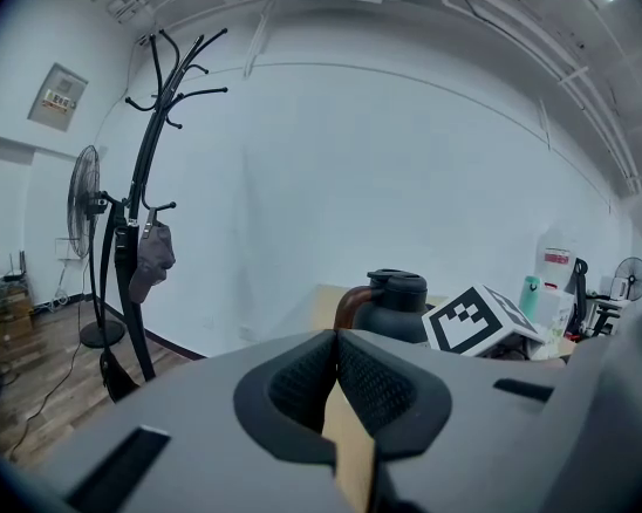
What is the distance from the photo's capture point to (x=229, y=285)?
1.060 metres

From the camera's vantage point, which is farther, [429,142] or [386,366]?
[429,142]

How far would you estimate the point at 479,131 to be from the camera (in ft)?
2.648

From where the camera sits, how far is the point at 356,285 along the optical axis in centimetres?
98.8

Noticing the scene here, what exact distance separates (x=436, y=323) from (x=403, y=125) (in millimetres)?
1202

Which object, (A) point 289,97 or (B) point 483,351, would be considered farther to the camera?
(A) point 289,97

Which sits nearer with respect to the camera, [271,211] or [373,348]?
[373,348]

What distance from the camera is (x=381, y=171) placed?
910mm

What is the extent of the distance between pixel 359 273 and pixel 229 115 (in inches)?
53.38

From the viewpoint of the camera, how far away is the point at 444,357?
66mm

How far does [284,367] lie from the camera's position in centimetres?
7.0

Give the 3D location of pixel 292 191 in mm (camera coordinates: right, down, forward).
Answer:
(-166, -366, 961)

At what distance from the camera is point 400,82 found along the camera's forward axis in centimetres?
82.1

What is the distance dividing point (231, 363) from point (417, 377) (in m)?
0.076

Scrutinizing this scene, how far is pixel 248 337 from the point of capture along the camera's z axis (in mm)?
1096

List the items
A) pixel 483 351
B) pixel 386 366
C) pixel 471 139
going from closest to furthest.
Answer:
pixel 386 366 < pixel 483 351 < pixel 471 139

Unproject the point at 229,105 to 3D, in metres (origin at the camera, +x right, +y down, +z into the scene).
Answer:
(-0.672, -1.035, 0.934)

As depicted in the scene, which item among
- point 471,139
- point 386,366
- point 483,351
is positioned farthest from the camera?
point 471,139

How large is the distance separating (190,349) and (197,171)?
4.399ft

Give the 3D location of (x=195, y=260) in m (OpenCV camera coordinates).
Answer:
(-0.836, 0.039, 1.066)

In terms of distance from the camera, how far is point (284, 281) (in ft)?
3.349

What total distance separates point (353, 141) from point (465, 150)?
780 millimetres

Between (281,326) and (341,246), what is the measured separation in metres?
0.604
